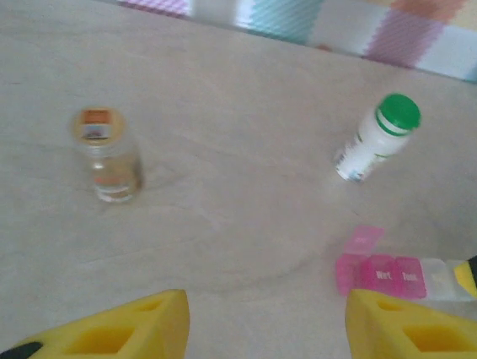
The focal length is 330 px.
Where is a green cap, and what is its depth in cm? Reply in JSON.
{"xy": [398, 115], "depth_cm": 30.2}
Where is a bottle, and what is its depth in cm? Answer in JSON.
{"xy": [384, 132], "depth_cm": 30.9}
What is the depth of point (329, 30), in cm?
46.5
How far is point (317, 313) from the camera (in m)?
0.310
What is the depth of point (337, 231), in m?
0.354
